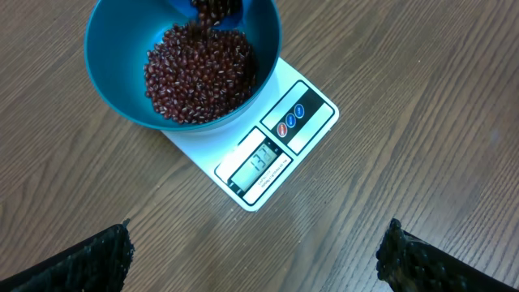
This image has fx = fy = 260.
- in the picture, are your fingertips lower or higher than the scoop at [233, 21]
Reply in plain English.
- The fingertips are lower in the picture.
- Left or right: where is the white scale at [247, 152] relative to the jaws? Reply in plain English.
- In the photo, the white scale is found to the left of the gripper.
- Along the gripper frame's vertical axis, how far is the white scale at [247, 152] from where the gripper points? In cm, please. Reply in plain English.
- The up/down offset of the white scale at [247, 152] from the tool axis, in gripper coordinates, is 5.8 cm down.
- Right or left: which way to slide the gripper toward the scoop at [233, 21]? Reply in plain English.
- The lateral correction needed for the scoop at [233, 21] is to the left.
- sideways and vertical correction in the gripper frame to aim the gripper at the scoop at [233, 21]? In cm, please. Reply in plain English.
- Aligning the claw with the scoop at [233, 21] in gripper coordinates takes 3.0 cm left and 6.9 cm up.
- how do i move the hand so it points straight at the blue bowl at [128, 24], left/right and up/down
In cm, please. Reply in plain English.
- To face the blue bowl head-on, the hand should translate 13.0 cm left and 6.7 cm up.
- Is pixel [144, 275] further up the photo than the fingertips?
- No.
